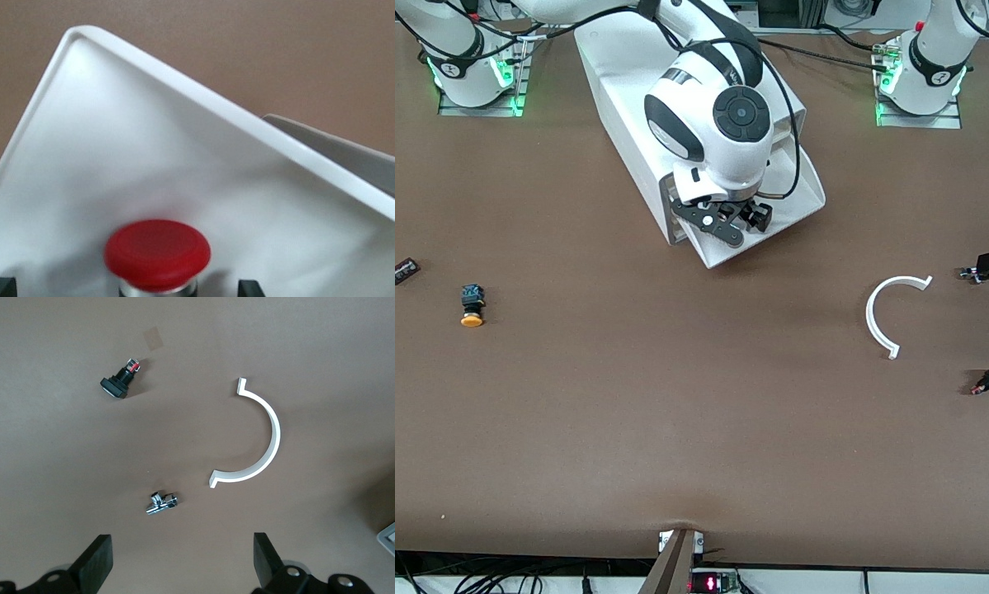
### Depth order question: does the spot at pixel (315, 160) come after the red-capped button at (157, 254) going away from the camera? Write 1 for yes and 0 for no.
0

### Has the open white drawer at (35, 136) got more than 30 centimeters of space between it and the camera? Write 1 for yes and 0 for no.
0

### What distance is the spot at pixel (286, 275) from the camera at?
16.8 centimeters.

